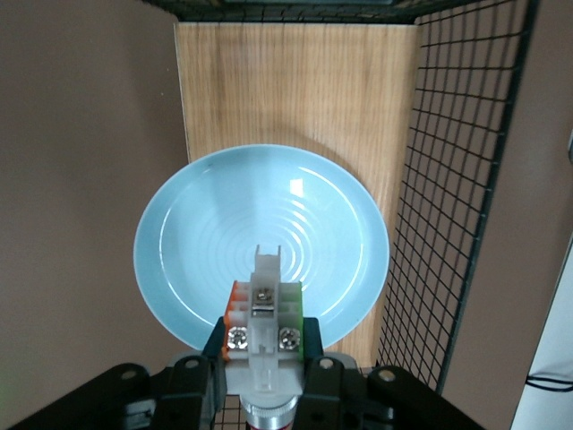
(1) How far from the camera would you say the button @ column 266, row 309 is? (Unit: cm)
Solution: 12.3 cm.
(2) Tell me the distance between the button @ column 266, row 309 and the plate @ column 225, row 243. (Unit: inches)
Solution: 5.8 in.
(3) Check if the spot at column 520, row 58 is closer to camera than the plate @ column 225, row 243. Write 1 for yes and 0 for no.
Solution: 1
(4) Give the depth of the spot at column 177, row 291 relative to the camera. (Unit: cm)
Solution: 27.4 cm.
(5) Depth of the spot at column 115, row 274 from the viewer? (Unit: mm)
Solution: 447 mm.
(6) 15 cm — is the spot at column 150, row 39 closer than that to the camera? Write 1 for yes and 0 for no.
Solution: 0
